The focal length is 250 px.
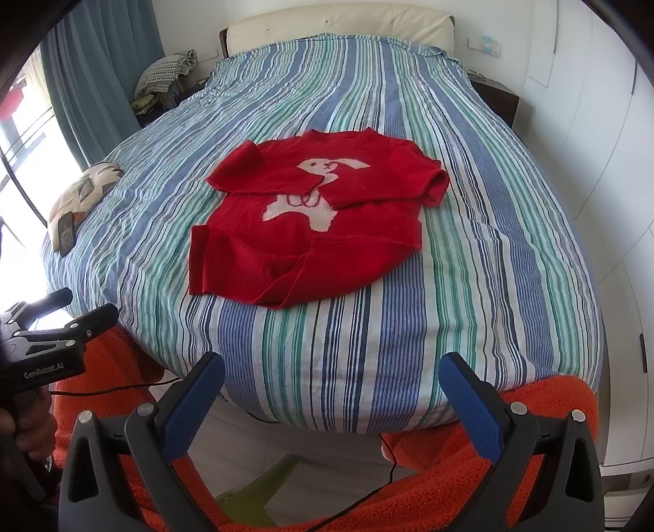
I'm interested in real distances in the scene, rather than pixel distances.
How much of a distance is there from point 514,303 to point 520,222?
16.8 cm

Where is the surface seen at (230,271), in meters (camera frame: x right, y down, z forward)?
(-0.131, -0.013, 0.317)

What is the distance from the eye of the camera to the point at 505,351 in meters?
0.238

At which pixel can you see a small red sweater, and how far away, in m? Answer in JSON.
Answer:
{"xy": [314, 221], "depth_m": 0.360}

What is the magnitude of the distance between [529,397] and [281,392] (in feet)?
0.984

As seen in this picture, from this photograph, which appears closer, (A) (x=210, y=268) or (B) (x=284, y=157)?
(A) (x=210, y=268)

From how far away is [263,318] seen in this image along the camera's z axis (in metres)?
0.297

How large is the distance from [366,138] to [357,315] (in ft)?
1.296

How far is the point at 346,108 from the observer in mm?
612

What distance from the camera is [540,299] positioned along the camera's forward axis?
0.258 metres

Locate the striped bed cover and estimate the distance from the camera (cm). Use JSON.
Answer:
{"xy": [482, 253], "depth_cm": 31.0}

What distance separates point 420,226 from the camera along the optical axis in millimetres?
331

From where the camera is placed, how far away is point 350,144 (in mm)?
471

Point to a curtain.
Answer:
(89, 82)

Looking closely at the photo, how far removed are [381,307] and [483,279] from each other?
147 mm

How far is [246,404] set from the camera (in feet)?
1.081

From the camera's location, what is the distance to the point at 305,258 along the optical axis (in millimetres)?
307

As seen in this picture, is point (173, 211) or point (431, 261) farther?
point (173, 211)

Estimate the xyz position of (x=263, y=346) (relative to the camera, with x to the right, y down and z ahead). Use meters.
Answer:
(-0.078, 0.078, 0.290)

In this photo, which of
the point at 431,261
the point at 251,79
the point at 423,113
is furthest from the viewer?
the point at 251,79
